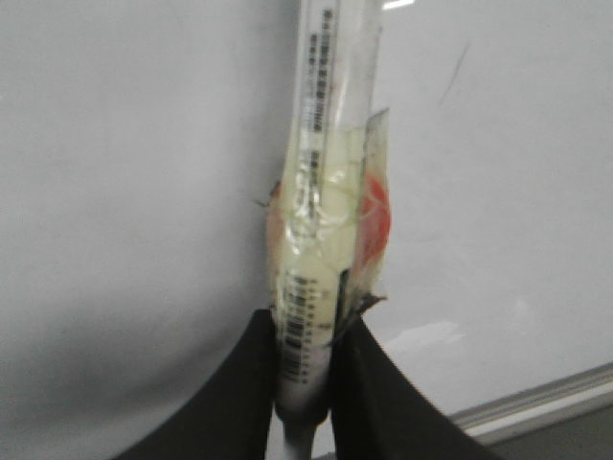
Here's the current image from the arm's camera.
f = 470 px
Q1. How far off is the surface at (437, 268) from whoever took this picture? Answer in mm. Format: JSON
A1. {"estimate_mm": 158}

Q2. How far off is the surface at (587, 191) from whoever took this picture? Answer in mm. Format: JSON
A2. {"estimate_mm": 158}

Q3. How far off is the surface at (579, 305) from whoever took this picture? Answer in mm. Format: JSON
A3. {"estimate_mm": 177}

